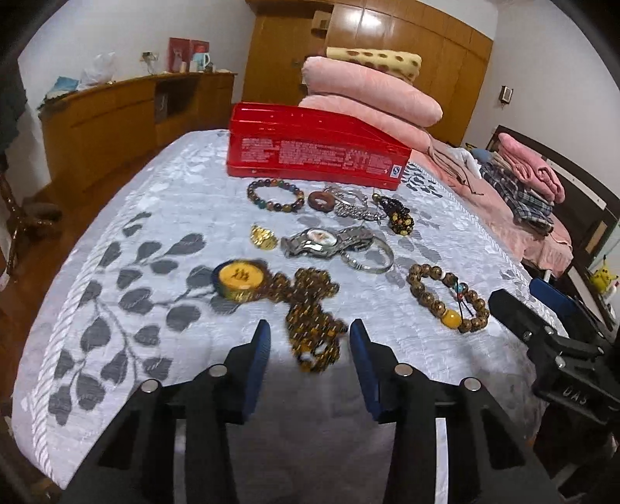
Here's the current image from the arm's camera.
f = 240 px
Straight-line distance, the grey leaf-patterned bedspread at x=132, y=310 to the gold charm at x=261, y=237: 110 mm.
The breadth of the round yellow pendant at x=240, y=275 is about 29 mm.
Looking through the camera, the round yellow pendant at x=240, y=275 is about 145 mm away.
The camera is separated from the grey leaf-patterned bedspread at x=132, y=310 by 113 mm.
